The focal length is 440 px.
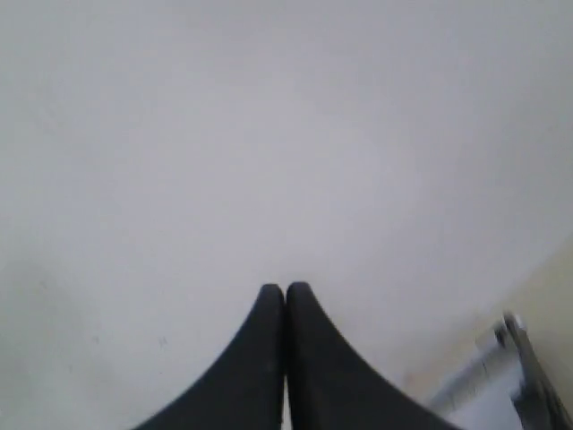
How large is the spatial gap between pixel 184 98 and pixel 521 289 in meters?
0.552

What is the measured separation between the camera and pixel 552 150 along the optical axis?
23.12 inches

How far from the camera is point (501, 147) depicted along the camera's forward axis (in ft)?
1.966

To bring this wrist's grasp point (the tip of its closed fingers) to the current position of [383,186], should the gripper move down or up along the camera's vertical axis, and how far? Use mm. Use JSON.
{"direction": "up", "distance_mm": 46}

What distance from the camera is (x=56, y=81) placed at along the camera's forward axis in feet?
2.295

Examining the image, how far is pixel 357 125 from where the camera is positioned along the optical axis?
0.634 meters

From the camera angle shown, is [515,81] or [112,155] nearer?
[515,81]

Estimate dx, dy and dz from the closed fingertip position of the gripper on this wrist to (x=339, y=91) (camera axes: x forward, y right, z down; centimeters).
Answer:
(50.7, 7.8, -18.0)

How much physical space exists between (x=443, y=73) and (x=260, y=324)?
1.890 ft

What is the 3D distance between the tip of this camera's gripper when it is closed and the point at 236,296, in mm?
623

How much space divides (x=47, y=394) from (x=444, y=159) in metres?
0.859

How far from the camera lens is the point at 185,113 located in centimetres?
67.1

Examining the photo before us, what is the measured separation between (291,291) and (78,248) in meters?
0.745

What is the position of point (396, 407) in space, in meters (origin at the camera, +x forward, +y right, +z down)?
(0.064, 0.016, 0.030)

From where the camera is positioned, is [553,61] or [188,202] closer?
[553,61]

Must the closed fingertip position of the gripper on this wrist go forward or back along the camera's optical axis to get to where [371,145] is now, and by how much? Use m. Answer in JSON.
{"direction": "forward", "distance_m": 0.516}

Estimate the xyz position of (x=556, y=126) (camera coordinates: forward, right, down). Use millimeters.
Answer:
(579, 352, -90)

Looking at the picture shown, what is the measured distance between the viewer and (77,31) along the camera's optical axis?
2.211 ft

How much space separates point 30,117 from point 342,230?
1.756ft

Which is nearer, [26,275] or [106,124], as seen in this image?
[106,124]

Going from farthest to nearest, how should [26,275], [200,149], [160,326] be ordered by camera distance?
[26,275]
[160,326]
[200,149]

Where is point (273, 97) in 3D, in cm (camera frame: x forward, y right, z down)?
(64.7, -1.7, -14.5)

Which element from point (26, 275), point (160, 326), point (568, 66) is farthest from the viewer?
point (26, 275)

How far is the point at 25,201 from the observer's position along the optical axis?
0.768m

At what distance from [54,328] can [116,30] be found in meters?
0.548

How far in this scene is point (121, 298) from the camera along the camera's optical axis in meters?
0.763

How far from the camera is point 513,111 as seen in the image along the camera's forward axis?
58.5 centimetres
